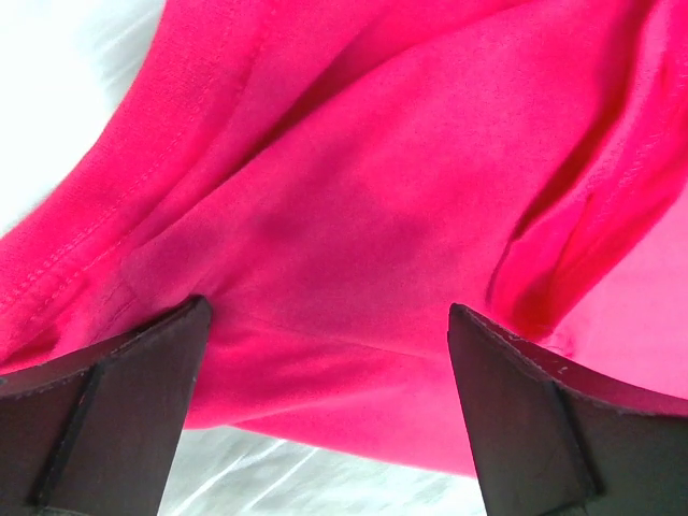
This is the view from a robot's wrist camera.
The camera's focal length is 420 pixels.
Input: Which of the spot at <663, 203> and the spot at <313, 32> is the camera farther from?
Output: The spot at <663, 203>
Input: So which is further, the spot at <215, 455> or the spot at <670, 29>?
Output: The spot at <215, 455>
Input: Tell me the distance between the camera and the spot at <504, 142>. Round it.
Output: 0.14 m
